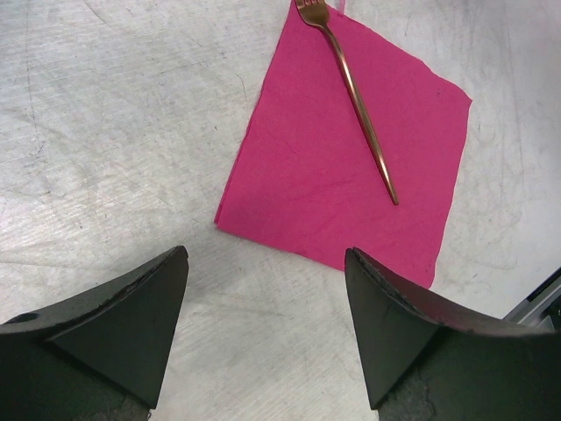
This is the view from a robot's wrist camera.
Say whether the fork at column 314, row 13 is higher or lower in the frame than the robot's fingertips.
higher

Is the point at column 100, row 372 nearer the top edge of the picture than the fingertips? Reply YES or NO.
NO

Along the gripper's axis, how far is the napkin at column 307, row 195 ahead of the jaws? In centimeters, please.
9.5

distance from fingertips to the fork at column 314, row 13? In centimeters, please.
21.4

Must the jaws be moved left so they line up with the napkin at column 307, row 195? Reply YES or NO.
NO

